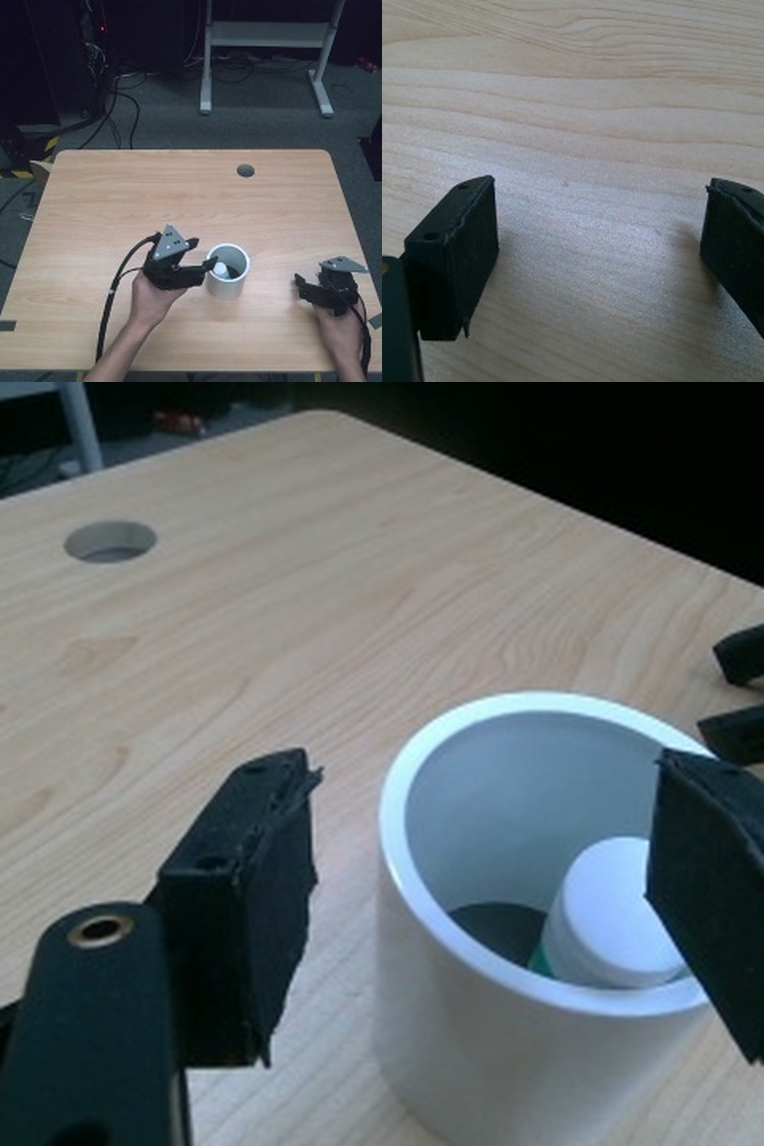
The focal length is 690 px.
How far away does point (609, 934) sit from the point where this was shot?

about 170 millimetres

Which is further off, the small white bottle located at (606, 911) or point (234, 946)?

the small white bottle located at (606, 911)

Who's farther from the camera here, point (644, 1020) or point (685, 871)?

point (644, 1020)

